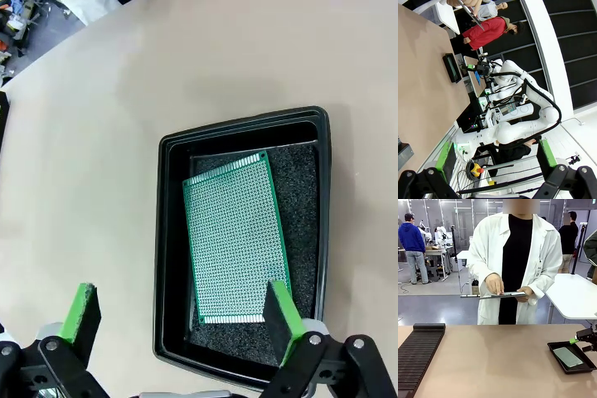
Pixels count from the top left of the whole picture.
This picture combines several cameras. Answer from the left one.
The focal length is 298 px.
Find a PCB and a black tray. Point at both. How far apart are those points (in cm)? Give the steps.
PCB: pixel (236, 236), depth ≈ 21.2 cm
Black tray: pixel (171, 249), depth ≈ 23.7 cm
Difference across the image ≈ 4.9 cm
Depth difference = 23.7 − 21.2 = 2.5 cm
Straight-line distance = √(difference across the image² + depth difference²) = √(4.9² + 2.5²) = 5.5 cm
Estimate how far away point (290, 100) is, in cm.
20.5
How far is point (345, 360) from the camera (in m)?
0.093
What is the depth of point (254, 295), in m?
0.197
